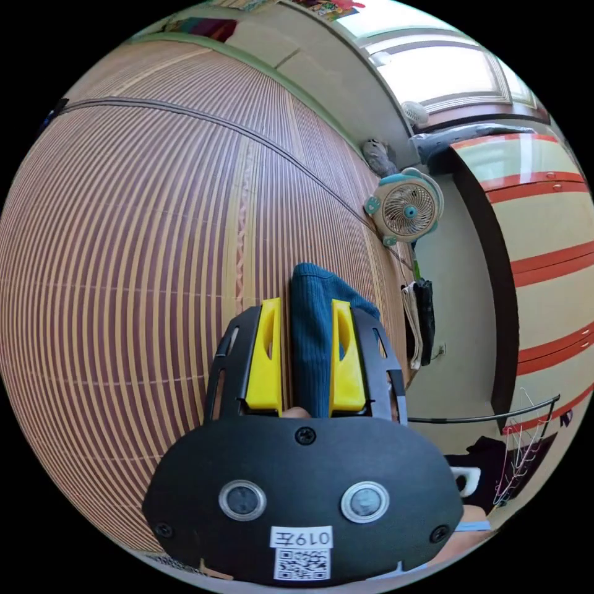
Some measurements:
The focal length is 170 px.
Operator: What is the depth value of pixel column 268, row 154? Measure in centimeters. Answer in JSON.
Robot: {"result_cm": 31.6}
Operator: Depth estimate for pixel column 297, row 358, please. Measure in centimeters. Answer in JSON.
Robot: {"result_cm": 26.4}
Operator: What is the distance between the camera and pixel column 335, row 291? Measure in centimeters. Answer in JSON.
Robot: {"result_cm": 34.8}
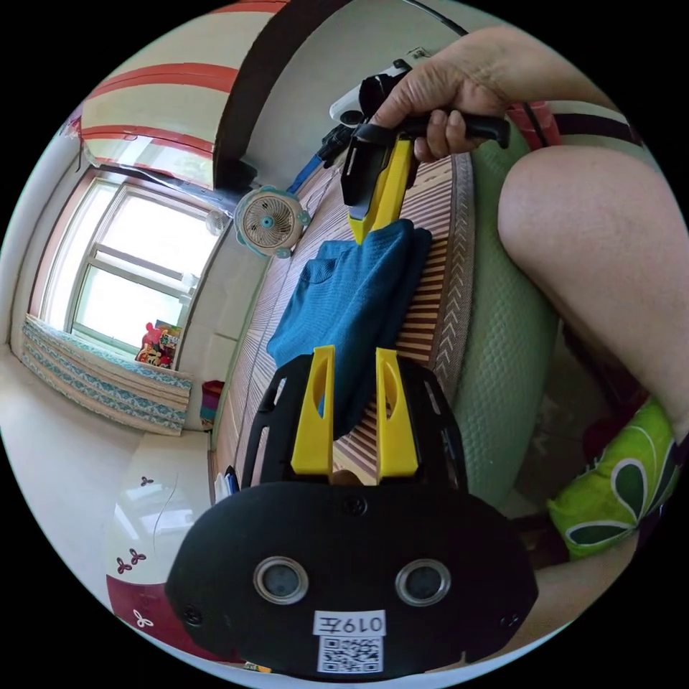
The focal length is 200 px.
Operator: What is the depth value of pixel column 498, row 498? Measure in centimeters. Answer in JSON.
Robot: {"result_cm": 14.7}
Operator: Depth estimate for pixel column 424, row 347, please. Measure in centimeters. Answer in JSON.
Robot: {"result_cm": 24.7}
Operator: What is the distance between the camera and pixel column 232, row 298? Measure in centimeters. Answer in JSON.
Robot: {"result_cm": 196.7}
